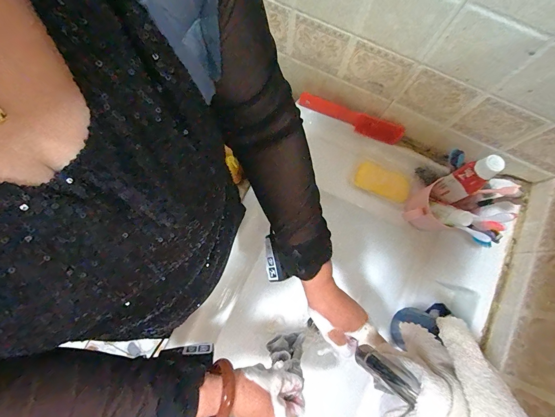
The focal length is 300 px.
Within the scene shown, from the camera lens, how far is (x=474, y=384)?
240 millimetres

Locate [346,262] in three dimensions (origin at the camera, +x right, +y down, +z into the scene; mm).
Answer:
(156, 122, 679)

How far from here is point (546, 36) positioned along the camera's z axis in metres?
0.317

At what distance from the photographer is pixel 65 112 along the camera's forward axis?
169mm

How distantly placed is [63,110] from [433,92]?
1.567ft

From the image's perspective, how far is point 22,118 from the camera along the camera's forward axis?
157 mm

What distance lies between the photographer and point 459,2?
32.8cm

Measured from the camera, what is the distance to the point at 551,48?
326 millimetres

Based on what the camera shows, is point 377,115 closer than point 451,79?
No

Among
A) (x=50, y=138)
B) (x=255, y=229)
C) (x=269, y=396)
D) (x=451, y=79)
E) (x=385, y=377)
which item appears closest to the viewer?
(x=50, y=138)

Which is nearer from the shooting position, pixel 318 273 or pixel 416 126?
pixel 318 273

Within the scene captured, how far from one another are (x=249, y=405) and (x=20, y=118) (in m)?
0.361

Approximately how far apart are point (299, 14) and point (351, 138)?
246 mm

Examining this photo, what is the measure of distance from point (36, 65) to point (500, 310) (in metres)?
0.629

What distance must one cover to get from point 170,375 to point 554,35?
55.0 centimetres

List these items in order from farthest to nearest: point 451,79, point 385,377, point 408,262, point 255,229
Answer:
1. point 408,262
2. point 255,229
3. point 451,79
4. point 385,377

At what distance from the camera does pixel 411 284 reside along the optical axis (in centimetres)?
59.7

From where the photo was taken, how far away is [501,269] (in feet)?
1.679

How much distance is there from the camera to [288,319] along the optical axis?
0.657 m

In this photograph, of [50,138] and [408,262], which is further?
[408,262]

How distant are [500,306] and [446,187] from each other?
0.691ft

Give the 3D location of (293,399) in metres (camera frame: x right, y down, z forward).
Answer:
(0.022, 0.257, 0.400)

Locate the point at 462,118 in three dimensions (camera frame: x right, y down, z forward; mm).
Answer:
(298, -144, 479)
